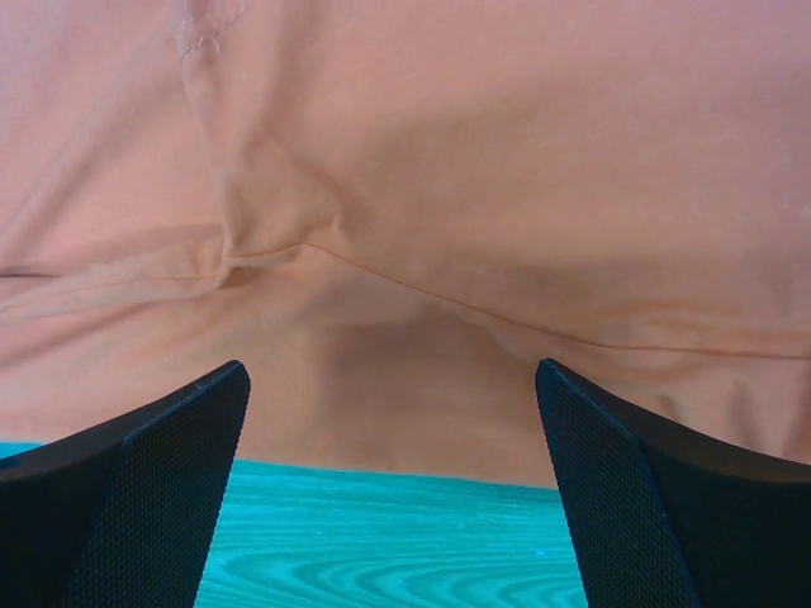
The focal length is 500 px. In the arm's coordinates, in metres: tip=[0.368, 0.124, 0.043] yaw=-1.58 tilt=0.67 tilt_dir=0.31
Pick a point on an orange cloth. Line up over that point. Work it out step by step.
Orange cloth: at (387, 203)
Where the gripper would land: (410, 343)
Error right in the image ≈ -0.006 m
Error up in the image ≈ 0.048 m
Image right, in the arm's axes = (cos(yaw), sin(yaw)) = (cos(-1.58), sin(-1.58)) = (-0.009, -1.000)
Image up, in the arm's axes = (-sin(yaw), cos(yaw)) = (1.000, -0.009)
Move = error right * image right + error up * image up = -0.006 * (-0.009, -1.000) + 0.048 * (1.000, -0.009) = (0.048, 0.006) m
Target = tip + move = (0.368, 0.124) + (0.048, 0.006) = (0.416, 0.130) m
Distance to move = sqrt(0.048^2 + 0.006^2) = 0.048 m
Lined up before moving (within 0.02 m)? 0.048 >= 0.02, so no
